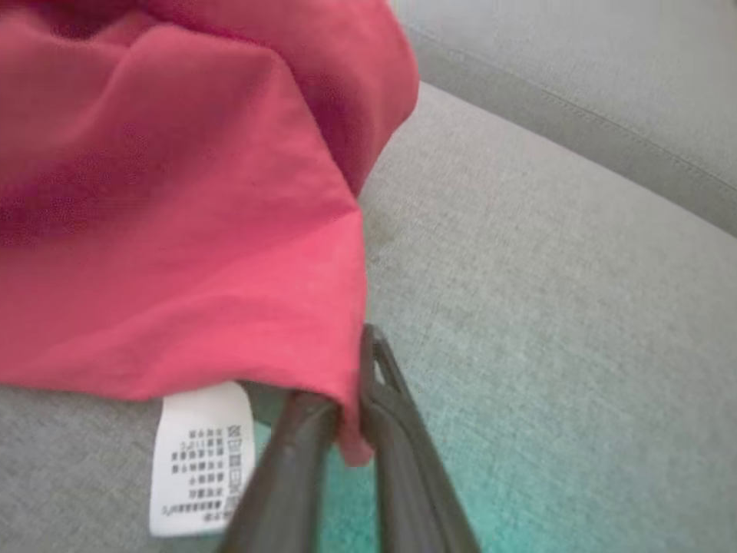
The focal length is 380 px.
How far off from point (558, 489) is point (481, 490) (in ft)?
0.082

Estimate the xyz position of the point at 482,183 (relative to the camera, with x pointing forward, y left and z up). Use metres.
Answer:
(0.204, -0.059, 0.048)

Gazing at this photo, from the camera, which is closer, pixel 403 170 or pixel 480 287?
pixel 480 287

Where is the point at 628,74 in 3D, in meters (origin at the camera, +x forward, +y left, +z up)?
(0.439, -0.284, 0.221)

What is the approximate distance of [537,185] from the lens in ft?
0.715

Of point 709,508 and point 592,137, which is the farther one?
point 592,137

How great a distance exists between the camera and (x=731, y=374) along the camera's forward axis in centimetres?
15.9

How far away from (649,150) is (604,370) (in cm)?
35.3

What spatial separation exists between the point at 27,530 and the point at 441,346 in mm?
125

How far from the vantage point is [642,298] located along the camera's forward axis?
0.176 metres

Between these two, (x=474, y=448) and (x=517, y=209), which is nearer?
(x=474, y=448)

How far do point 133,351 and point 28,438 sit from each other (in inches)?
1.41

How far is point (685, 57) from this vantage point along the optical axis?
52.1cm

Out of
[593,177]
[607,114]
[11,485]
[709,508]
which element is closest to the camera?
[11,485]

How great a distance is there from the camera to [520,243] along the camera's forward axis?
0.179 m

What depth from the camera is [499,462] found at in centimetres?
11.2

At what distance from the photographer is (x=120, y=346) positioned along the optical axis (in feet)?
0.310

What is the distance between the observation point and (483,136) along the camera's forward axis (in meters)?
0.242

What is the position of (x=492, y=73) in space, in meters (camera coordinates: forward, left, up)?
(0.419, -0.129, 0.212)

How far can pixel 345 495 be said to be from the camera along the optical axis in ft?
0.301

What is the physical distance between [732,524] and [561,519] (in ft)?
0.212

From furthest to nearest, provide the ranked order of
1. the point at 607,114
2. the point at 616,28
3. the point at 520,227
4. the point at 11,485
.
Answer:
the point at 616,28 > the point at 607,114 > the point at 520,227 > the point at 11,485

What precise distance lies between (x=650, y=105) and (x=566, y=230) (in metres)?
0.329
